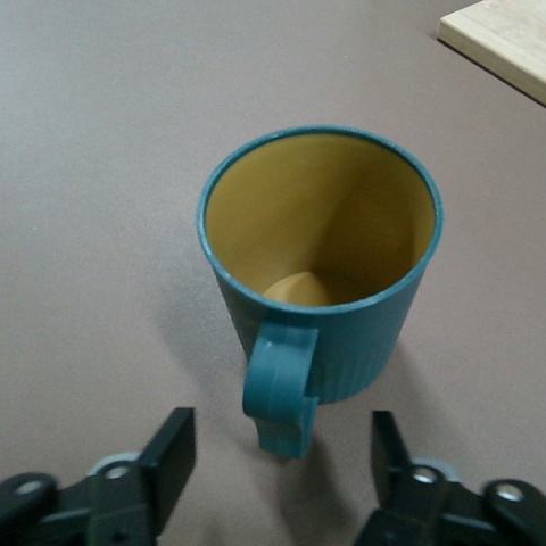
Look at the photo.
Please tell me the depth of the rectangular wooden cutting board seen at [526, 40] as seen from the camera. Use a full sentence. From where the picture was taken, the rectangular wooden cutting board is about 35 centimeters away.
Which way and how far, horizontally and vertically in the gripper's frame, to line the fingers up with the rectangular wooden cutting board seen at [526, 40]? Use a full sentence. To line the gripper up with the rectangular wooden cutting board seen at [526, 40] in its own frame, it should move 18 centimeters to the right and 24 centimeters up.
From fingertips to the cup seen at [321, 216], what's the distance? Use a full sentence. The Euclidean distance from the gripper fingertips to the cup is 10 centimeters.
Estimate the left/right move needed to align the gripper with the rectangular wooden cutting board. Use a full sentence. Centering the tool tip on the rectangular wooden cutting board calls for a sideways translation of 18 centimeters to the right.
